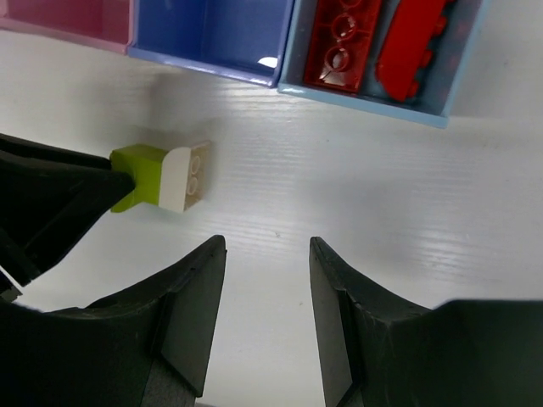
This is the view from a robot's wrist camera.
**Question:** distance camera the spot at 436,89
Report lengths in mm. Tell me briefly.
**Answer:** The camera sees the spot at 436,89 at a depth of 159mm.

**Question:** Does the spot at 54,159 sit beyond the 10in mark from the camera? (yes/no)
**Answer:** no

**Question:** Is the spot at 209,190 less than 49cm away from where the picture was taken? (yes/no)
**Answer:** yes

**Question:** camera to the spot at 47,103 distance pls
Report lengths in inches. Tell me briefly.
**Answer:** Looking through the camera, the spot at 47,103 is about 10.3in away.

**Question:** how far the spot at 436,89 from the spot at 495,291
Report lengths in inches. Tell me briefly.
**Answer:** The distance separating the spot at 436,89 and the spot at 495,291 is roughly 6.1in.

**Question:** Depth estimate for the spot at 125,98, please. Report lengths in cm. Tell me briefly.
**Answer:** From the viewpoint of this photo, the spot at 125,98 is 24.5cm away.

